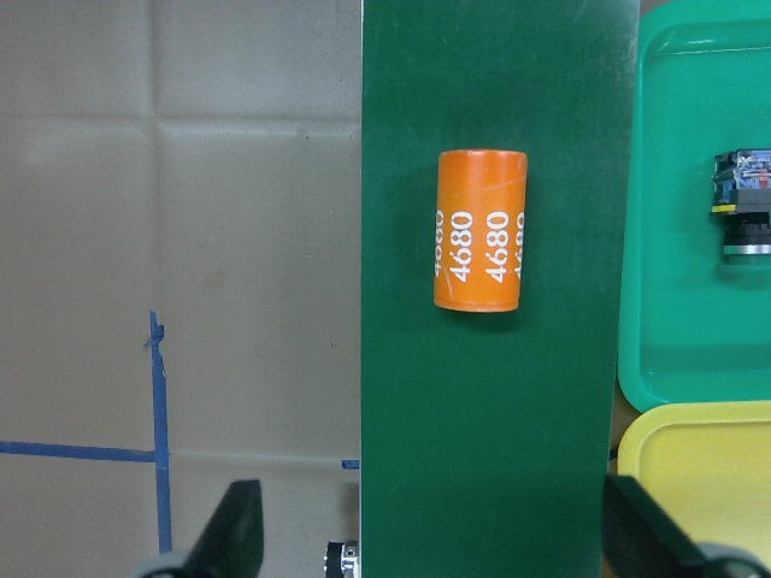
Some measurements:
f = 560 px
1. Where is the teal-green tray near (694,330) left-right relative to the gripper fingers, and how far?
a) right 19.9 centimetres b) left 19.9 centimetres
a
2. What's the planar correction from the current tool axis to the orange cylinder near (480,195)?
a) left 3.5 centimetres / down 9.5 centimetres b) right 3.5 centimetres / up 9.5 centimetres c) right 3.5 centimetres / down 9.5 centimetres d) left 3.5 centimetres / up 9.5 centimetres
b
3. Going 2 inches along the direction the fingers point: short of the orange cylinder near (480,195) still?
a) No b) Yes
b
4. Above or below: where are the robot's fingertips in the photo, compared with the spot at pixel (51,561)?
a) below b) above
b
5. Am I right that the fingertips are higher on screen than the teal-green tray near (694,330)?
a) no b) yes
a
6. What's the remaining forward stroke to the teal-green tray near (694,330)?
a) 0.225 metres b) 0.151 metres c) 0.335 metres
a
